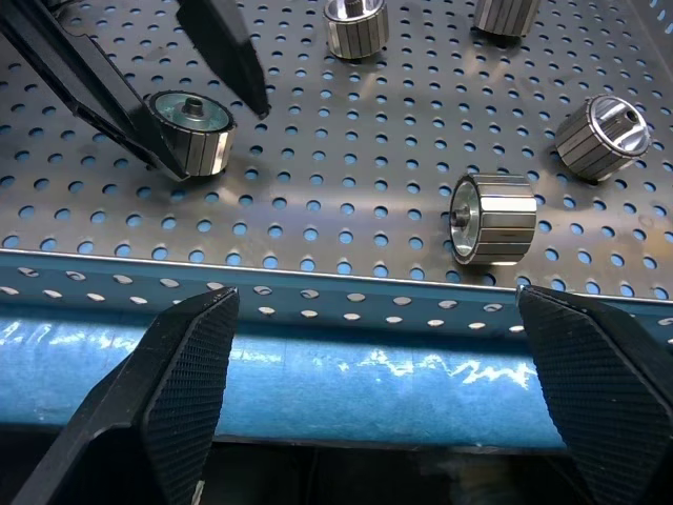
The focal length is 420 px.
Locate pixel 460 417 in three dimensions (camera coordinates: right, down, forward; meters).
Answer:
(0.047, 0.061, 0.151)

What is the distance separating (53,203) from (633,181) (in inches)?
10.79

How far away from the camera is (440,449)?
15.0 cm

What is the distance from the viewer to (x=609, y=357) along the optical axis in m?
0.070

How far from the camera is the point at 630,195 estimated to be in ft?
0.665

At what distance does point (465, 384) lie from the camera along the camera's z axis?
0.155 metres

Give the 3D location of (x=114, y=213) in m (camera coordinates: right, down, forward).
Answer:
(-0.091, -0.016, 0.174)

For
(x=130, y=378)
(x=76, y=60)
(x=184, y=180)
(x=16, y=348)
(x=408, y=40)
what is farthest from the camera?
(x=408, y=40)

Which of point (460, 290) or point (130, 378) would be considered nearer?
point (130, 378)

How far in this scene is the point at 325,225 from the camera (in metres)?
0.179

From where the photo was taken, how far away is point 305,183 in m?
0.190

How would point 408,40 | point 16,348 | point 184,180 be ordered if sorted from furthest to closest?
1. point 408,40
2. point 184,180
3. point 16,348

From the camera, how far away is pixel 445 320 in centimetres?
14.8

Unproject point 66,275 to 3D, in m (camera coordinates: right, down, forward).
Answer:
(-0.086, 0.008, 0.134)

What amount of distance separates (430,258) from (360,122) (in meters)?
0.084

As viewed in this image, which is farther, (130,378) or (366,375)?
(366,375)

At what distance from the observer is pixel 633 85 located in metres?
0.250

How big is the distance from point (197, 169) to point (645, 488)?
170 millimetres

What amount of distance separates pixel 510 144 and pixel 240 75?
13.9 centimetres

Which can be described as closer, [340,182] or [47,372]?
[47,372]

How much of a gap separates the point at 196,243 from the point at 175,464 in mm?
114

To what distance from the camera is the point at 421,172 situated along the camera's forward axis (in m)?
0.200

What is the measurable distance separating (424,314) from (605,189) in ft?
0.428
